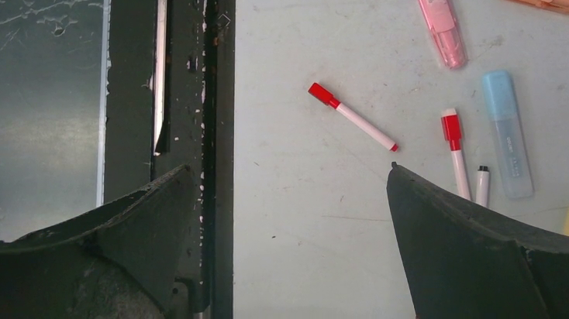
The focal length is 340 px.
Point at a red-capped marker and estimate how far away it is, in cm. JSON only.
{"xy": [317, 90], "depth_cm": 33.7}
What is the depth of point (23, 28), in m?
0.410
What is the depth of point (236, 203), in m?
0.356
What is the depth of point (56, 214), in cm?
38.9
